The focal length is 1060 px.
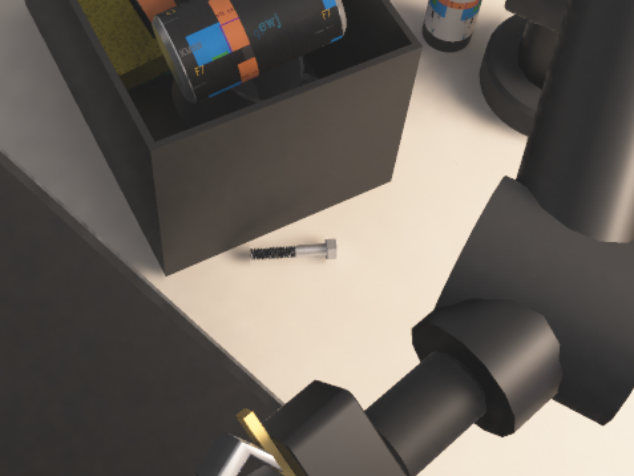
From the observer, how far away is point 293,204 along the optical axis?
81.6 cm

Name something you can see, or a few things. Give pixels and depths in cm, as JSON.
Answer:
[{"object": "bolt", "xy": [298, 251], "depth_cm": 81.6}, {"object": "can", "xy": [250, 25], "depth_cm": 70.7}]

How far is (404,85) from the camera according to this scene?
0.752m

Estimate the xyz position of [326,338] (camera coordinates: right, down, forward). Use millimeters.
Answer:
(7, 75, 795)

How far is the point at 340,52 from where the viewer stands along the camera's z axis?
84.4 cm

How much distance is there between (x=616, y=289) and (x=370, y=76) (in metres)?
0.268

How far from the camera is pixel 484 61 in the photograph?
904 millimetres

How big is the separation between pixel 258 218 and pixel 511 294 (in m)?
0.322

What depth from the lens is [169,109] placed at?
0.885 metres

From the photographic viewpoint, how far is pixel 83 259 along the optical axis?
1.800m

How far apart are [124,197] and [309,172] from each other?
0.520 ft

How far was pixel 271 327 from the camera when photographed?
797 mm

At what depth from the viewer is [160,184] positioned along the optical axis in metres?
0.701

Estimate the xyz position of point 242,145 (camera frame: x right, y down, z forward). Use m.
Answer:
(-0.050, -0.062, 0.712)
